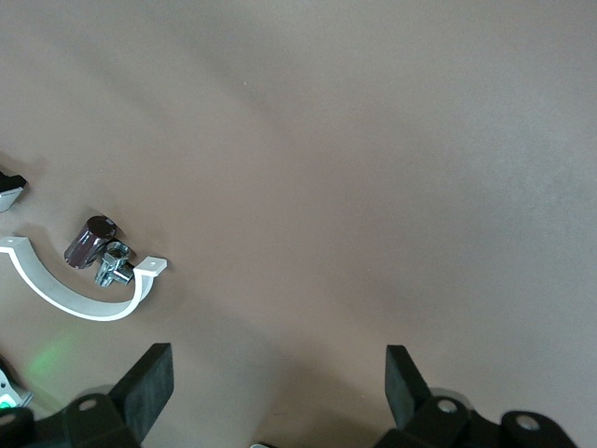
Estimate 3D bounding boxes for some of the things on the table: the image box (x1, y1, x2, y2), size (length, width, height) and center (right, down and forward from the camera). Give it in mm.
- dark brown cylindrical knob: [64, 216, 117, 269], [61, 30, 27], [-216, 18, 382] mm
- silver metal fitting: [95, 241, 134, 287], [56, 36, 19], [-198, 48, 399] mm

